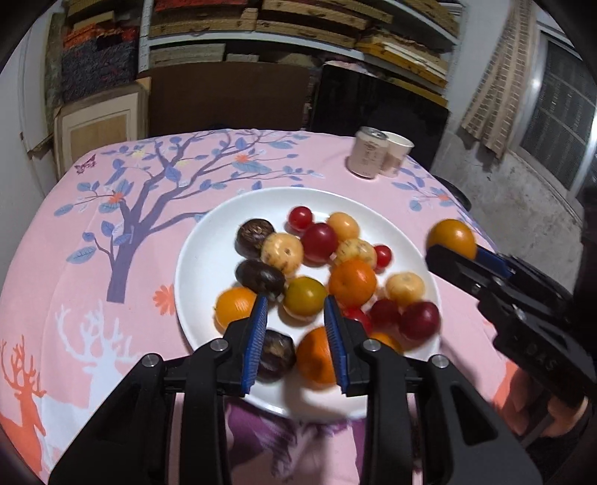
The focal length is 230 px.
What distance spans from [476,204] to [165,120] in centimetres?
193.6

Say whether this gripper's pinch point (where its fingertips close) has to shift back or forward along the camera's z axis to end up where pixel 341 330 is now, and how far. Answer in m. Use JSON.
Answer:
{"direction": "back", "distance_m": 0.043}

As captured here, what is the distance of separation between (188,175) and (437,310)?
1.232 feet

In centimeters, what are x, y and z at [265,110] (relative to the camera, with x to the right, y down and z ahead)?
(-15.4, -70.3, 104.2)

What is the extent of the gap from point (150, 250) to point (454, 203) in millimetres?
547

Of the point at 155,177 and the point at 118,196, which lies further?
the point at 155,177

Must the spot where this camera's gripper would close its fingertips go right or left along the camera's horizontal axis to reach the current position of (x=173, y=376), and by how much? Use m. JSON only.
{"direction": "left", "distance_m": 0.042}

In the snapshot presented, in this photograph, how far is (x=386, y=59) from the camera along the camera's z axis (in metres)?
0.89

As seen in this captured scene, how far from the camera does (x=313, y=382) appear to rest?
0.14m

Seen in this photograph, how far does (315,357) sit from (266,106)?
1.20 metres

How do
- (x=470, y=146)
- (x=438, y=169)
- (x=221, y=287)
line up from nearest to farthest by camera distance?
(x=221, y=287) < (x=470, y=146) < (x=438, y=169)

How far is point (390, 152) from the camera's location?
40.3 cm

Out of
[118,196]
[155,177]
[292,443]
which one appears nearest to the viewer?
[292,443]

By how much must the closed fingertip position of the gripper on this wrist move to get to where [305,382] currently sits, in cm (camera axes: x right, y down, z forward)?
(0.8, 6.8, 2.1)

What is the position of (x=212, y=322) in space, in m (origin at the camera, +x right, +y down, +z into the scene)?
(-0.065, 0.060, 0.165)

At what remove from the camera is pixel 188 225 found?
24.9cm

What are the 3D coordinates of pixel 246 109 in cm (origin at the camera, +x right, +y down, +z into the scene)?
(-25.1, -69.6, 100.9)

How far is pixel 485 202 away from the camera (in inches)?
43.18

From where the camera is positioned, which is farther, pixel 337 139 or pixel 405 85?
pixel 405 85

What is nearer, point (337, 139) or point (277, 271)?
point (277, 271)

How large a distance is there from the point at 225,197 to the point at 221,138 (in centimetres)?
20.4

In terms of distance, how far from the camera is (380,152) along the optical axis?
379 mm

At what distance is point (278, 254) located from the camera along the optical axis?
0.20 meters

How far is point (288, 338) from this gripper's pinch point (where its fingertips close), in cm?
4.4

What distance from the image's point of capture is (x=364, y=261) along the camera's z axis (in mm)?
213

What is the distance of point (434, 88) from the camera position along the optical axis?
1087 millimetres

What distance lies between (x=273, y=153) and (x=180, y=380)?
0.41 meters
